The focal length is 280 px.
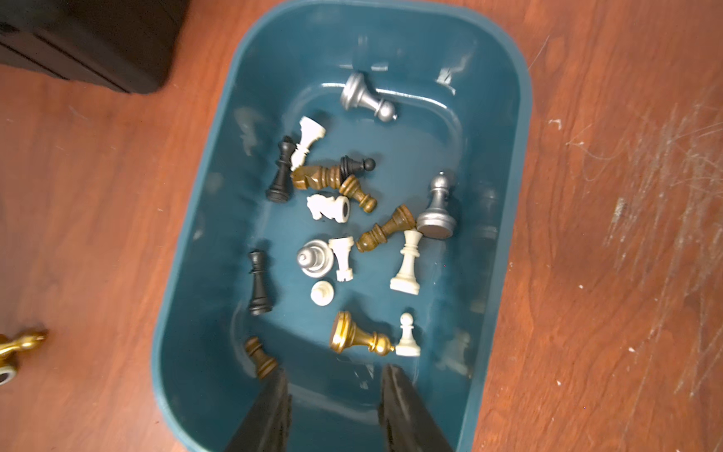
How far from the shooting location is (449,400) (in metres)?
0.15

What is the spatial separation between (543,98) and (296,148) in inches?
7.15

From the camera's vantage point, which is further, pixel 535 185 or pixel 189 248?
pixel 535 185

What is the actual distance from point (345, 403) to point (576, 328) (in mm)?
157

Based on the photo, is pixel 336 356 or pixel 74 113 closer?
pixel 336 356

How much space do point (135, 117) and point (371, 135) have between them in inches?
8.41

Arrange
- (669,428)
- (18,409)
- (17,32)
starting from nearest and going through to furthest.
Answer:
(17,32)
(669,428)
(18,409)

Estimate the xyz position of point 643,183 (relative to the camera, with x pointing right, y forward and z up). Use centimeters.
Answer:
(18.5, 19.9, 2.6)

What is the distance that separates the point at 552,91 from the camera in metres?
0.21

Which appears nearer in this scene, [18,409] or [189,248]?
[189,248]

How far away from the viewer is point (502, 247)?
135 mm

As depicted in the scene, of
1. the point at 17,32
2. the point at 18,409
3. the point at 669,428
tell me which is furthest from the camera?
the point at 18,409

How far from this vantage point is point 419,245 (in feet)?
0.66

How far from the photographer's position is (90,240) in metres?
0.23

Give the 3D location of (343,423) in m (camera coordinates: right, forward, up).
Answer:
(-0.012, 0.181, -0.119)

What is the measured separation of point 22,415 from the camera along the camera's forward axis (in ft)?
0.69

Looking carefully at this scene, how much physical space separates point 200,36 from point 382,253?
0.794 ft

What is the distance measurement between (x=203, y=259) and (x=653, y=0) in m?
0.35

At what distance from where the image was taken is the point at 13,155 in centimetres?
24.3

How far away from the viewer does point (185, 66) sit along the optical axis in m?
0.24

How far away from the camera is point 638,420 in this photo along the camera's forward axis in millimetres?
182

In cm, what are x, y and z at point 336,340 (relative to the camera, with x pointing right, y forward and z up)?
(-1.8, 18.6, -7.2)

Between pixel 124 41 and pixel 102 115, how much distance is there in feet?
0.28
